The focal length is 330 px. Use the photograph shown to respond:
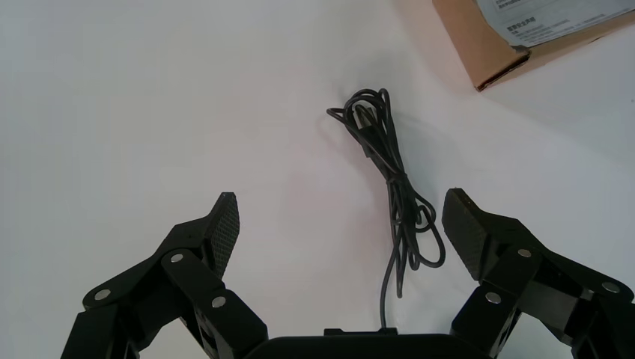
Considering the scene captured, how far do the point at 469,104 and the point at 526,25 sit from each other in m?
0.077

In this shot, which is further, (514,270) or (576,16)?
(576,16)

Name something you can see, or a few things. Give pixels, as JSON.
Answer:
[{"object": "thin cable", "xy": [392, 175]}]

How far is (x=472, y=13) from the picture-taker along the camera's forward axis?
201mm

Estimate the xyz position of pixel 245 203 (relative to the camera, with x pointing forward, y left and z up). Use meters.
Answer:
(0.212, 0.048, -0.013)

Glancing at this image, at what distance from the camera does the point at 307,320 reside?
20.9 cm

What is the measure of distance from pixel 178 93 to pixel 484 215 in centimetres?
19.3

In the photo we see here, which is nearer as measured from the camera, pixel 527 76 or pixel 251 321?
pixel 251 321

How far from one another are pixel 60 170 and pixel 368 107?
0.659 ft

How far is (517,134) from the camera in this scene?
237 millimetres

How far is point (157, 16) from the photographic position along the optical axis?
217mm

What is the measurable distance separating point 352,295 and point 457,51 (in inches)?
7.46

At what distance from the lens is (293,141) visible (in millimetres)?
219

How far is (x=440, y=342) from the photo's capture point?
65 mm

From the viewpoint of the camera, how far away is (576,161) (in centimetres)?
24.1

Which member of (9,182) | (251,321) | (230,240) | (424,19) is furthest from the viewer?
(424,19)

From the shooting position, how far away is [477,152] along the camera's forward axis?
0.761ft

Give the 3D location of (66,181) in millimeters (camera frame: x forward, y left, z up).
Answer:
(201, 157, 1)
